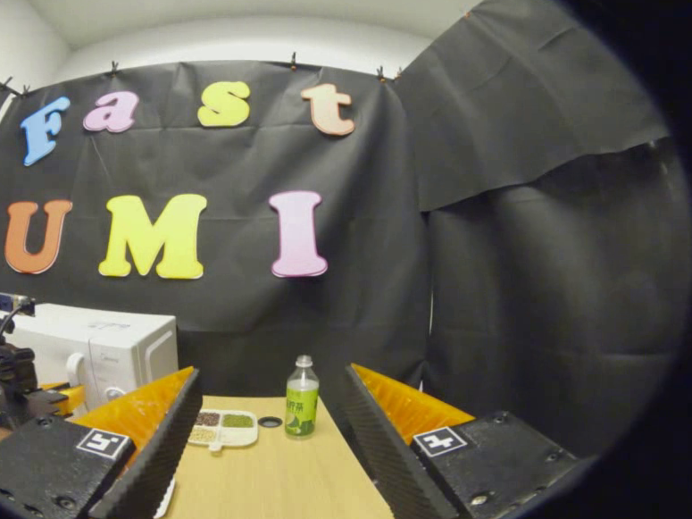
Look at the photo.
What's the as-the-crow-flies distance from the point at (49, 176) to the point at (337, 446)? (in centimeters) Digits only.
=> 125.9
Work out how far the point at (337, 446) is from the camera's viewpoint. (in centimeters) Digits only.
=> 45.1
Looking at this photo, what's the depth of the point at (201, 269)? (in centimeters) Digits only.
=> 69.5
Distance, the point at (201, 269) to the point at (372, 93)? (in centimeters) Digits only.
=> 96.9
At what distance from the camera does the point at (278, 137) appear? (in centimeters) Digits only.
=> 80.8
